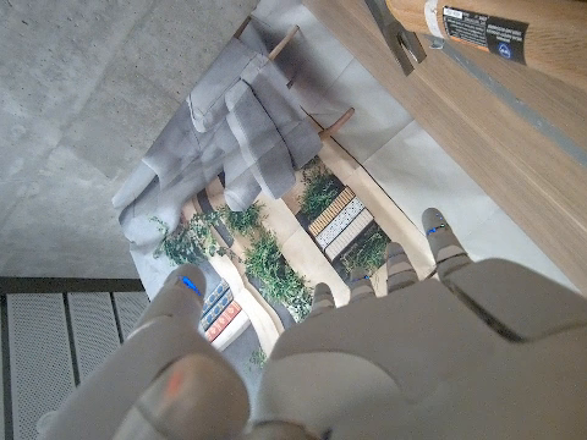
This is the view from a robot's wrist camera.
The range from the camera to point (x=261, y=77) is 85.1 centimeters.
Point (x=431, y=59) is at a depth of 30.4 centimeters.
The real-world distance between point (x=557, y=144) and point (x=103, y=219) is approximately 152.4 centimeters.
The scene depth at point (x=312, y=212) is 59.9 centimeters.
Point (x=103, y=219) is at a depth of 130.2 centimeters.
The camera is separated from point (x=279, y=105) by 77.2 centimeters.
In this image, the depth of point (x=557, y=144) is roughly 20.8 centimeters.
